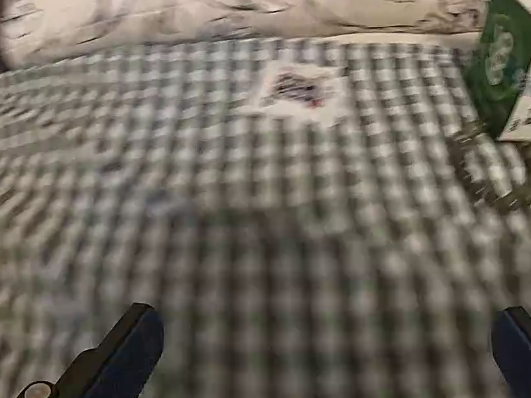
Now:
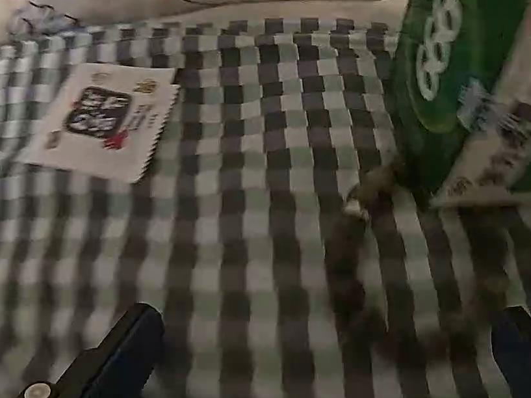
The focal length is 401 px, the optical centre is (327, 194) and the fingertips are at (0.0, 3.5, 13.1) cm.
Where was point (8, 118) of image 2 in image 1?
[212, 90]
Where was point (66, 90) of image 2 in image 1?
[263, 75]
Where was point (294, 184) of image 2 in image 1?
[424, 131]
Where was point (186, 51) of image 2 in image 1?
[345, 58]
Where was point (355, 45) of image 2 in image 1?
[445, 60]
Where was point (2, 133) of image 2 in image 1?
[207, 99]
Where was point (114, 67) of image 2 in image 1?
[296, 64]
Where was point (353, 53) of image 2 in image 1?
[444, 65]
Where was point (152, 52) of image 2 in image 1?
[320, 57]
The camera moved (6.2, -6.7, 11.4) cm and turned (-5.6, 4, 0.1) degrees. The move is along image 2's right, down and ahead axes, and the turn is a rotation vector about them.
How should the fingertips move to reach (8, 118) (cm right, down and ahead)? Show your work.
Same point in image 1: (212, 90)
Lens distortion: too large to triangulate
Estimated depth ≈ 15.6 cm
Right of the camera ≈ -16.5 cm
Down from the camera ≈ -3.9 cm
Offset = (right, down, depth) - fingertips = (-16.5, -3.9, 15.6) - (0.0, 3.5, 13.1) = (-16.5, -7.4, 2.5) cm
If I closed now, would that point be between the fingertips? no
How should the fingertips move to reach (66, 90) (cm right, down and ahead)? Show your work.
Same point in image 1: (263, 75)
Lens distortion: too large to triangulate
Estimated depth ≈ 16.4 cm
Right of the camera ≈ -13.0 cm
Down from the camera ≈ -5.2 cm
Offset = (right, down, depth) - fingertips = (-13.0, -5.2, 16.4) - (0.0, 3.5, 13.1) = (-13.0, -8.7, 3.3) cm
If I closed now, would that point be between the fingertips? no
